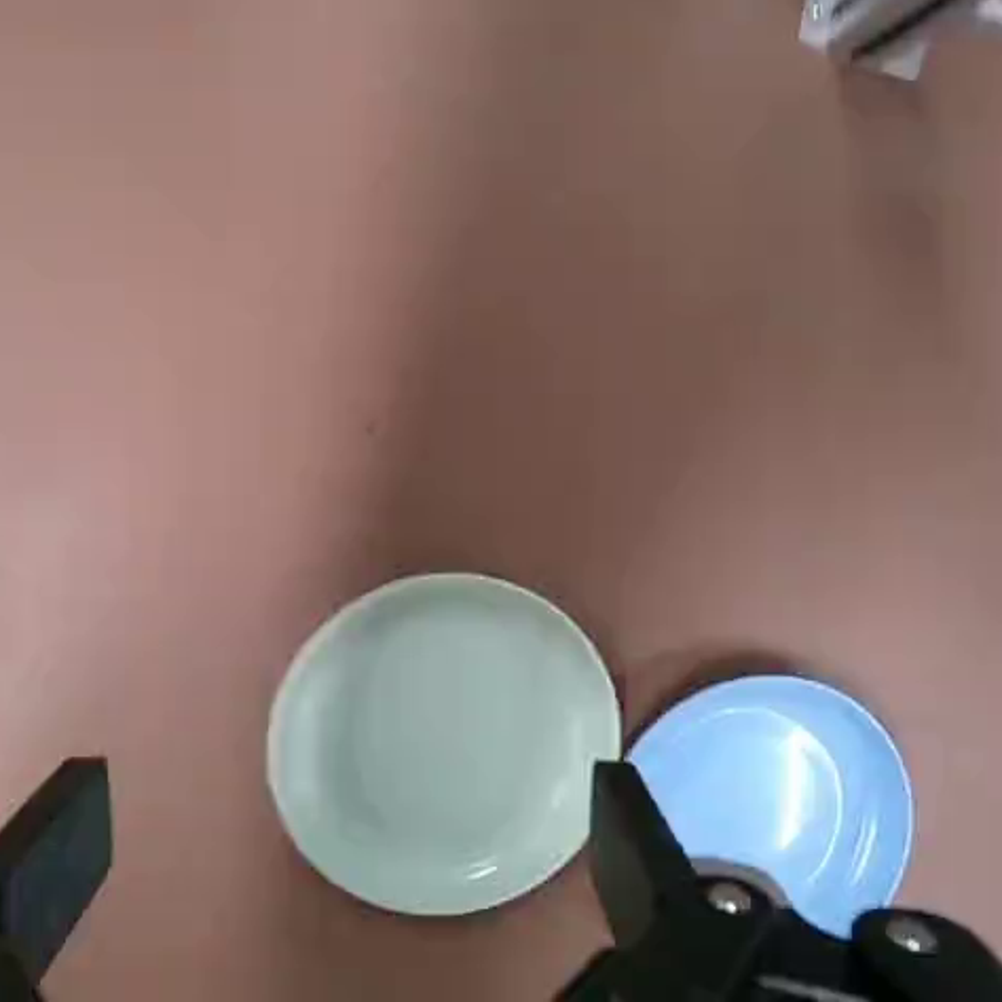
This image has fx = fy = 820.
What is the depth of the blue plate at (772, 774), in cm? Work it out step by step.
Physical size ~ 18.2 cm
Edges: (655, 721), (910, 850)
Size in pixels = sqrt((910 - 655)**2 + (850 - 721)**2) = 286 px
Depth = focal length * physical size / size in pixels = 820 * 18.2 / 286 = 52.2 cm
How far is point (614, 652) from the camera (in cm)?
50.2
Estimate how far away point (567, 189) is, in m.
0.471
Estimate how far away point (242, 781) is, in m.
0.487
